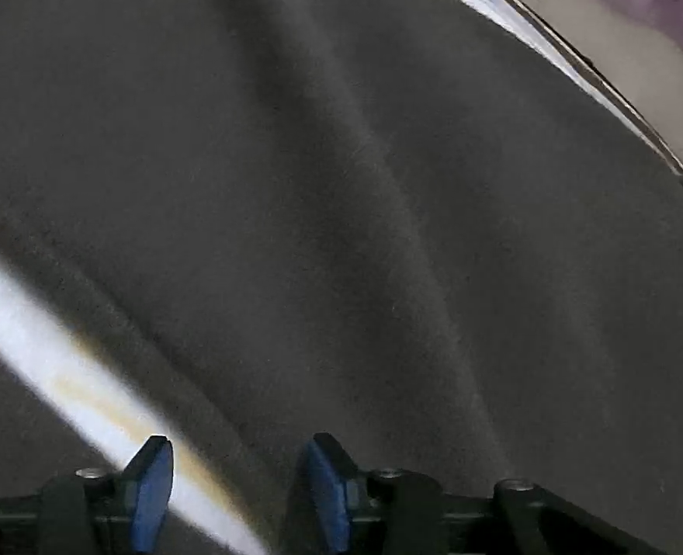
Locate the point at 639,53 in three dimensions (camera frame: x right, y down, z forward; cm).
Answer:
(24.9, -18.2, 40.5)

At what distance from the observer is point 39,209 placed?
6.78 inches

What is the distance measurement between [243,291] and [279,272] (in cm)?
1.3

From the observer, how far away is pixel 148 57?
0.219 m

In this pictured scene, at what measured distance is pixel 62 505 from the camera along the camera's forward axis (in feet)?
0.244

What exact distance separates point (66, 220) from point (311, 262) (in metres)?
0.081

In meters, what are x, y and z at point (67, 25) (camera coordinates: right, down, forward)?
(-0.115, -0.114, 0.217)

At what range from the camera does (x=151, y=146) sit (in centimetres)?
19.7

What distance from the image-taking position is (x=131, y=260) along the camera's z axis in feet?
0.561

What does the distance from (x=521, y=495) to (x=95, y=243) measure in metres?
0.144

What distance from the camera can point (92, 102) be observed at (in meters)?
0.201

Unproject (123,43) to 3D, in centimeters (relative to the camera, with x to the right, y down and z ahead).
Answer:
(-8.8, -10.1, 21.9)

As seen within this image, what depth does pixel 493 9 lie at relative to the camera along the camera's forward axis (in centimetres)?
41.7

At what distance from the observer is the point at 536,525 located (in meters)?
0.078

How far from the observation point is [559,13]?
43.1cm
